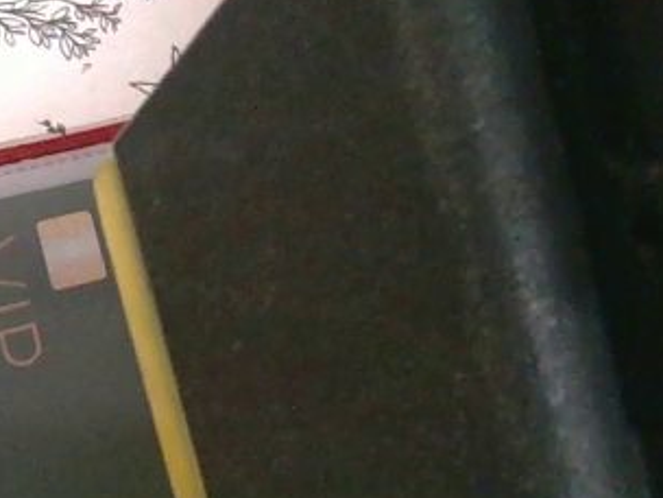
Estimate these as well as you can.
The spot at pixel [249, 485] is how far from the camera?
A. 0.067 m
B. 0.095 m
A.
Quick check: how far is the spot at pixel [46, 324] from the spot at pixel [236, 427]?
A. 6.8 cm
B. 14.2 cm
A.
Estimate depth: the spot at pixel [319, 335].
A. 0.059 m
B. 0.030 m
A.
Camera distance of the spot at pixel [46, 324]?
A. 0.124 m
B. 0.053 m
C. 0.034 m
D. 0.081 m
A.
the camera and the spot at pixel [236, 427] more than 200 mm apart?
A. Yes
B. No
B.
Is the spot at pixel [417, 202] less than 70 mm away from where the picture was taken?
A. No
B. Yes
B.
